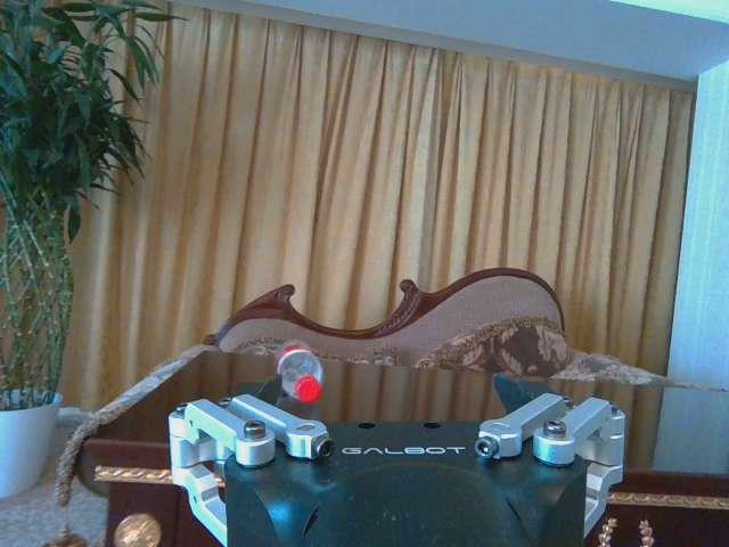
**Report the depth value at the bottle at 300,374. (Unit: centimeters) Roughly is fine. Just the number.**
62

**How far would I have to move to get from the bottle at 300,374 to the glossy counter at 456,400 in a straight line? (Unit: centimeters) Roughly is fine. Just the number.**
26

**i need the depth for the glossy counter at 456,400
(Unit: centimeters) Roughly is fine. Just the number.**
71

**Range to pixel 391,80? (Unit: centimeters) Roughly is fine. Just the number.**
262

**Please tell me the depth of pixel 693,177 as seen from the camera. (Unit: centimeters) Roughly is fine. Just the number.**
240

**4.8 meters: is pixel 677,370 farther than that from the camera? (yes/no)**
no

